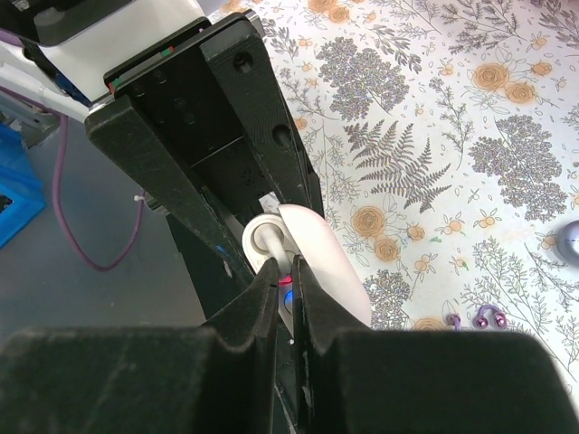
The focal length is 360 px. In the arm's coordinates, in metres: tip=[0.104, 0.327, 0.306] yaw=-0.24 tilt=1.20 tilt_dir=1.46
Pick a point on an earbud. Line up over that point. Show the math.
Earbud: at (481, 323)
Spot straight below the gripper: (365, 311)
Error right in the picture ≈ 0.120 m
Error up in the picture ≈ -0.015 m
Picture right, in the arm's axes = (cos(yaw), sin(yaw)) = (cos(-0.24), sin(-0.24)) = (0.971, -0.238)
Picture up, in the arm's axes = (-sin(yaw), cos(yaw)) = (0.238, 0.971)
Move = error right * picture right + error up * picture up = 0.120 * (0.971, -0.238) + (-0.015) * (0.238, 0.971) = (0.113, -0.043) m
New position = tip + move = (0.104, 0.327) + (0.113, -0.043) = (0.217, 0.284) m
Length of the move = sqrt(0.113^2 + (-0.043)^2) = 0.121 m
Lined up to begin with (within 0.02 m)? 0.121 >= 0.02, so no
